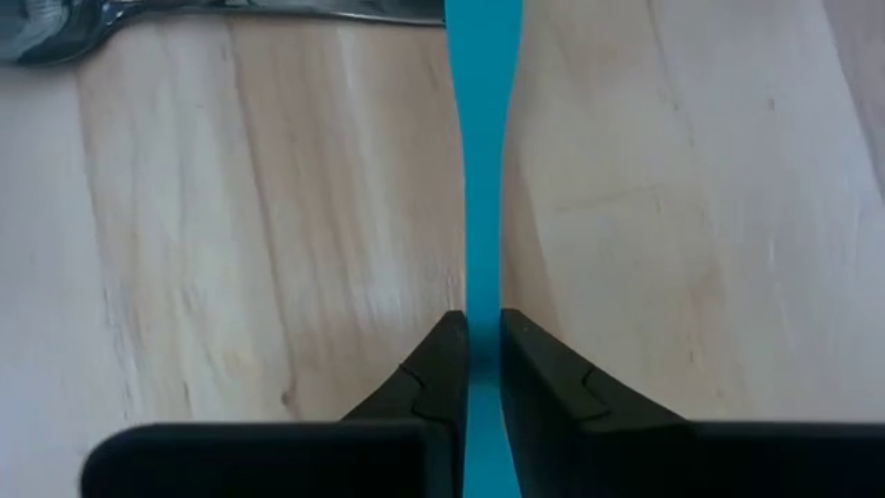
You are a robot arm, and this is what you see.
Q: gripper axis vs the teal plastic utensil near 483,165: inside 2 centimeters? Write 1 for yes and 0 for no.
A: 0
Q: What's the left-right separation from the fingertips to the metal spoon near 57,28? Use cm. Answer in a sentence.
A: For the fingers to line up with the metal spoon near 57,28, the hand should shift 12.5 centimeters to the left.
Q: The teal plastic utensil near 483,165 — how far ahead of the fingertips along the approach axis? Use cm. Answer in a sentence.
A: Along where the gripper points, the separation between its tips and the teal plastic utensil near 483,165 is 1.3 centimeters.
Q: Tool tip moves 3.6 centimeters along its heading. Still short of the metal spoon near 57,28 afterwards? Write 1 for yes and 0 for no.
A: 1
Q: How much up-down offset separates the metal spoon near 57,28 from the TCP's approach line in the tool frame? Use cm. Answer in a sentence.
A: The gripper's vertical error to the metal spoon near 57,28, expressed in its own frame, is 7.3 centimeters up.
